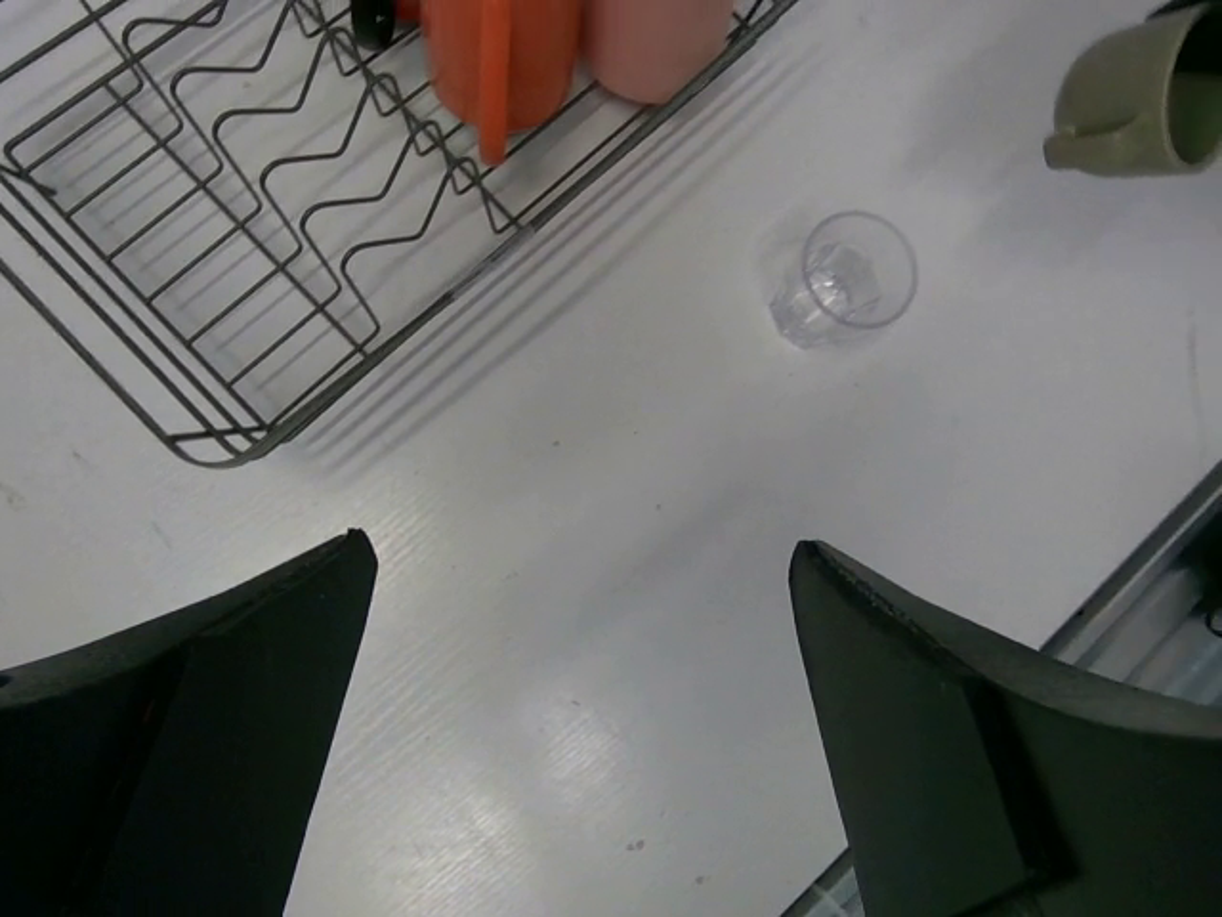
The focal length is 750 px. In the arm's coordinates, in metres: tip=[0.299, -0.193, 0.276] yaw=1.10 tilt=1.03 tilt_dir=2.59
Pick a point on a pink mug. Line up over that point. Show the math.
Pink mug: pixel (646, 46)
Going straight down, the gripper lands at: (534, 565)
Offset right in the image ≈ 0.048 m
Offset up in the image ≈ 0.268 m
Image right, in the arm's axes = (cos(yaw), sin(yaw)) = (cos(1.10), sin(1.10)) = (0.454, 0.891)
Image up, in the arm's axes = (-sin(yaw), cos(yaw)) = (-0.891, 0.454)
Move = offset right × image right + offset up × image up = 0.048 × (0.454, 0.891) + 0.268 × (-0.891, 0.454) = (-0.217, 0.164) m
Goal = tip + move = (0.299, -0.193) + (-0.217, 0.164) = (0.082, -0.029) m
Distance to move = √((-0.217)² + 0.164²) = 0.272 m
Lined up already (within 0.02 m)? 0.272 ≥ 0.02, so no
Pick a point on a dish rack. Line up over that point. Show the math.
Dish rack: pixel (249, 195)
Going straight down, the gripper lands at: (534, 565)
Offset right in the image ≈ -0.165 m
Offset up in the image ≈ 0.201 m
Image right, in the arm's axes = (cos(yaw), sin(yaw)) = (cos(1.10), sin(1.10)) = (0.454, 0.891)
Image up, in the arm's axes = (-sin(yaw), cos(yaw)) = (-0.891, 0.454)
Move = offset right × image right + offset up × image up = -0.165 × (0.454, 0.891) + 0.201 × (-0.891, 0.454) = (-0.254, -0.056) m
Goal = tip + move = (0.299, -0.193) + (-0.254, -0.056) = (0.045, -0.249) m
Distance to move = √((-0.254)² + (-0.056)²) = 0.260 m
Lined up already (within 0.02 m)? 0.260 ≥ 0.02, so no
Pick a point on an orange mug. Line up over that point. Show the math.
Orange mug: pixel (503, 56)
Going straight down, the gripper lands at: (534, 565)
Offset right in the image ≈ -0.025 m
Offset up in the image ≈ 0.227 m
Image right, in the arm's axes = (cos(yaw), sin(yaw)) = (cos(1.10), sin(1.10)) = (0.454, 0.891)
Image up, in the arm's axes = (-sin(yaw), cos(yaw)) = (-0.891, 0.454)
Move = offset right × image right + offset up × image up = -0.025 × (0.454, 0.891) + 0.227 × (-0.891, 0.454) = (-0.214, 0.081) m
Goal = tip + move = (0.299, -0.193) + (-0.214, 0.081) = (0.085, -0.112) m
Distance to move = √((-0.214)² + 0.081²) = 0.229 m
Lined up already (within 0.02 m)? 0.229 ≥ 0.02, so no
